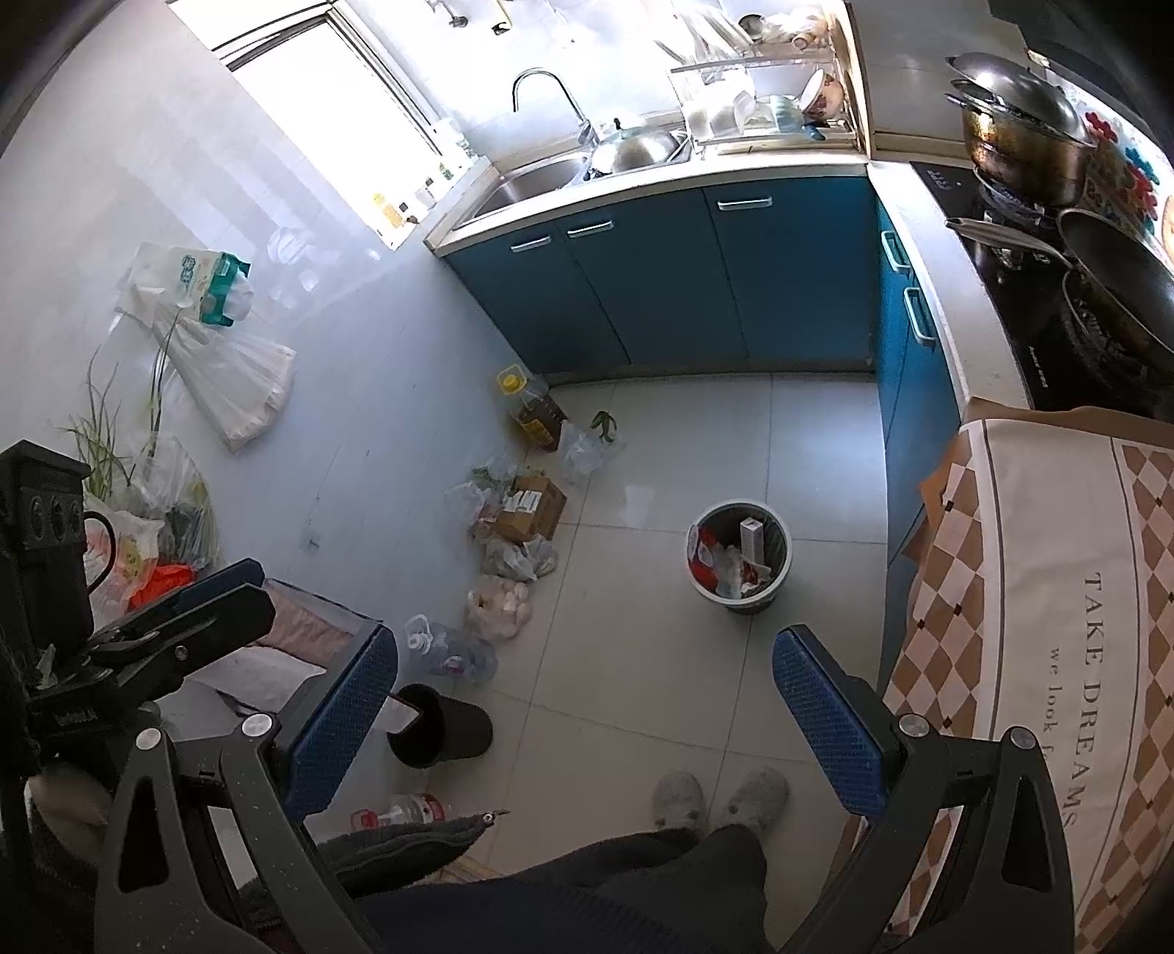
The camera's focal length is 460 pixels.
For the cardboard box, the width is 18 centimeters.
Along the camera's viewing axis, the cardboard box is 137 centimeters out.
